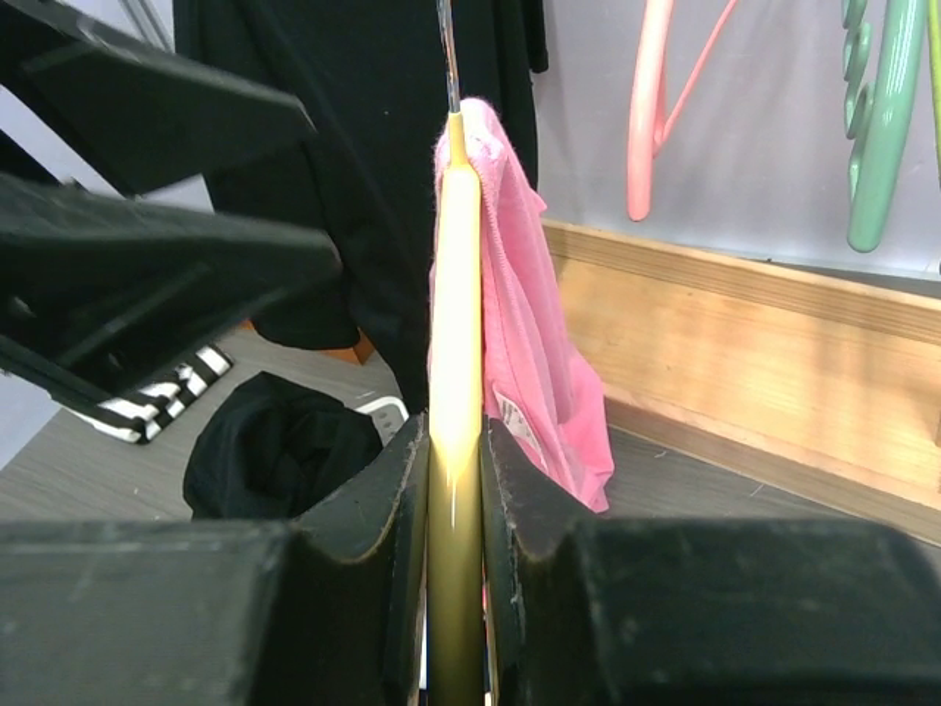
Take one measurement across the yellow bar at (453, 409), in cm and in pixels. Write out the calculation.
Physical size ≈ 1.1 cm
Endpoints: (430, 409), (481, 409)
Size in the image = 481 − 430 = 51 px
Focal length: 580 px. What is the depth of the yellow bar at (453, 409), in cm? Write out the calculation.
Depth = focal length × physical size / size in the image = 580 × 1.1 / 51 = 12.5 cm
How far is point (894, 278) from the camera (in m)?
0.668
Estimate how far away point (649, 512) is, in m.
0.538
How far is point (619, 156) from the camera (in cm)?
72.7
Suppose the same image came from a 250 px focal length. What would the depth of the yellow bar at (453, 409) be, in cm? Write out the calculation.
Depth = focal length × physical size / size in the image = 250 × 1.1 / 51 = 5.4 cm
